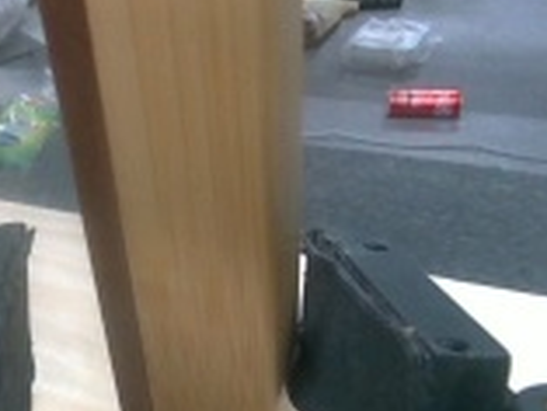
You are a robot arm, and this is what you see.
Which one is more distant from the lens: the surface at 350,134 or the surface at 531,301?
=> the surface at 350,134
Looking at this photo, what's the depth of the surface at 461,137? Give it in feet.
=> 5.4 feet
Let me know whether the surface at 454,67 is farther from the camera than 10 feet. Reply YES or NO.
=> NO
